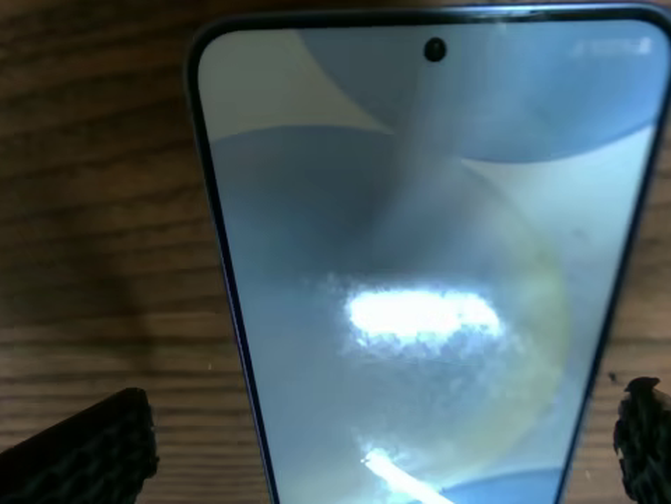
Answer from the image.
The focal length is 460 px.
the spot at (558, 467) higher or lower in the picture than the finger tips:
Lower.
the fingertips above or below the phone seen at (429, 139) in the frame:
Below.
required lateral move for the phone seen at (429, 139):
Right.
